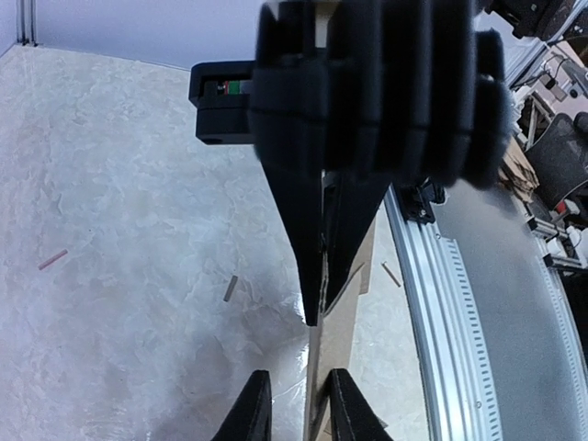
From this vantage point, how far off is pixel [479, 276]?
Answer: 50.1 centimetres, roughly.
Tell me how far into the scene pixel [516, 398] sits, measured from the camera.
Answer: Maybe 38.2 centimetres.
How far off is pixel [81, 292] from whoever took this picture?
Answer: 25.5 centimetres from the camera.
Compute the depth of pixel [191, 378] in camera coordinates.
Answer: The depth is 25.8 centimetres.
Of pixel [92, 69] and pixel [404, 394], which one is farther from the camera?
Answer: Pixel [92, 69], it's more distant.
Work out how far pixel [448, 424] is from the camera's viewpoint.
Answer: Depth: 32.4 centimetres.
